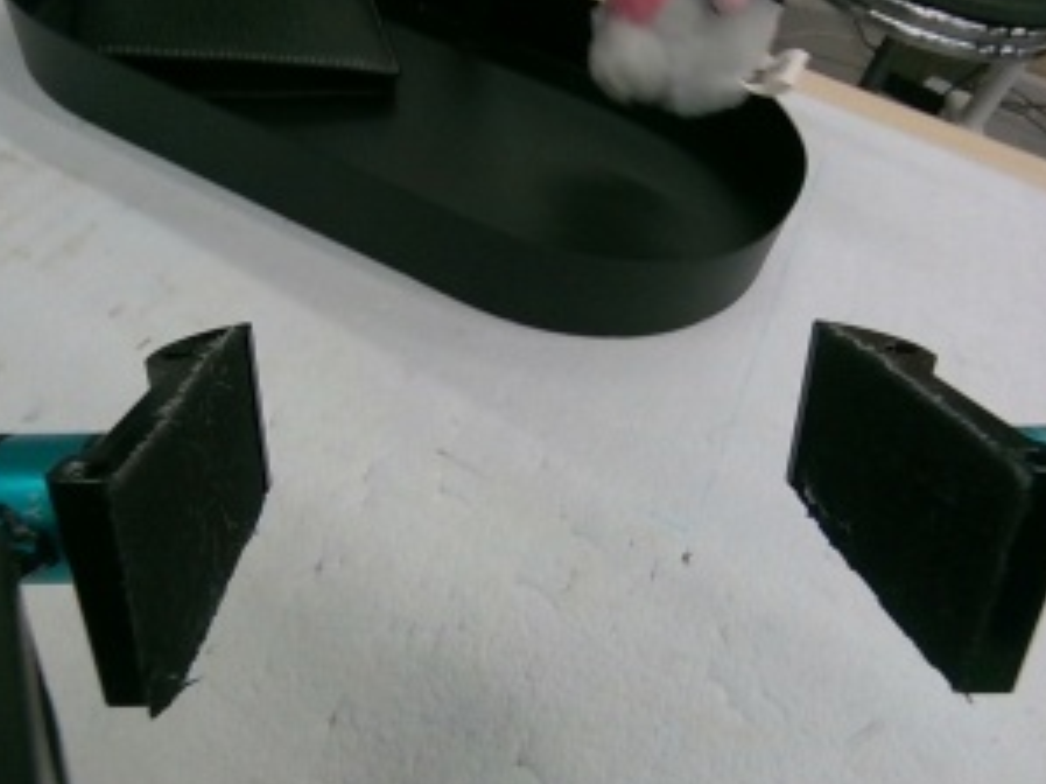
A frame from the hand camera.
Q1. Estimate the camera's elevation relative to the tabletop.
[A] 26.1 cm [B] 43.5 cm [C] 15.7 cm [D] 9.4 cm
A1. [C]

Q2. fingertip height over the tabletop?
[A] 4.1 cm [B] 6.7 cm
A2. [B]

